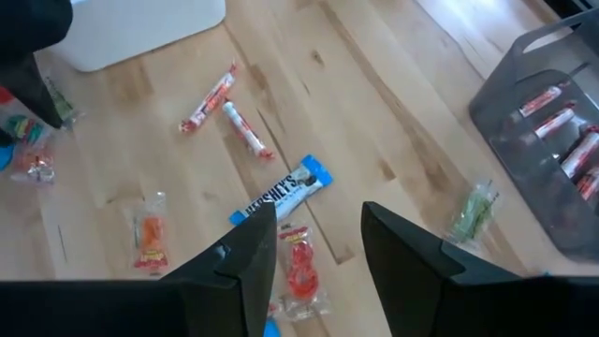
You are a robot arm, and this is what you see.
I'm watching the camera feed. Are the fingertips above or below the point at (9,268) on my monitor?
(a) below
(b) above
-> (b) above
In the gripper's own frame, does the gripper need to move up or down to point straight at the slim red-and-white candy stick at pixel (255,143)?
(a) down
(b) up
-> (a) down
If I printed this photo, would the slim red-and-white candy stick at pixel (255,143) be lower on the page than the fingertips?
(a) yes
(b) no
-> (b) no
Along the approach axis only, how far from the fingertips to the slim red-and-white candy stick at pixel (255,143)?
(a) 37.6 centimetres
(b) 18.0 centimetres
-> (b) 18.0 centimetres
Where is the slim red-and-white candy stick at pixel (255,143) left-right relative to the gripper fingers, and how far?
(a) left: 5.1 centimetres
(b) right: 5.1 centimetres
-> (a) left: 5.1 centimetres
